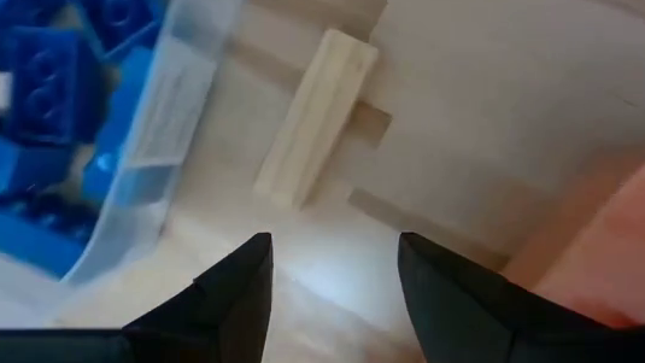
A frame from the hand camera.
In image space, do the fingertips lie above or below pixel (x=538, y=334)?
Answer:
above
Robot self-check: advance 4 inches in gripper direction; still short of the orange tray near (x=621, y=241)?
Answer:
nope
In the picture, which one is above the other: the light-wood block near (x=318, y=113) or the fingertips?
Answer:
the light-wood block near (x=318, y=113)
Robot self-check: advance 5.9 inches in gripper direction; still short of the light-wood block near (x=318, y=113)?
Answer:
nope
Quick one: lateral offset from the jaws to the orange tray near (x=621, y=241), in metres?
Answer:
right by 0.118 metres
